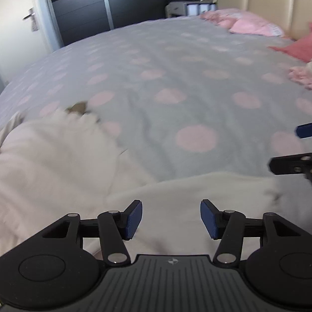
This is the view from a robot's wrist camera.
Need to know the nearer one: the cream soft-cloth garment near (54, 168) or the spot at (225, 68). The cream soft-cloth garment near (54, 168)
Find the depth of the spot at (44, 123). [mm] 354 mm
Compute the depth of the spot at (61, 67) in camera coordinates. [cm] 78.9 cm
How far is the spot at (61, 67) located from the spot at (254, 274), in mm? 1033 mm
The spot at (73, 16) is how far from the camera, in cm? 169.2 cm
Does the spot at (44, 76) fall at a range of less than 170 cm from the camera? Yes
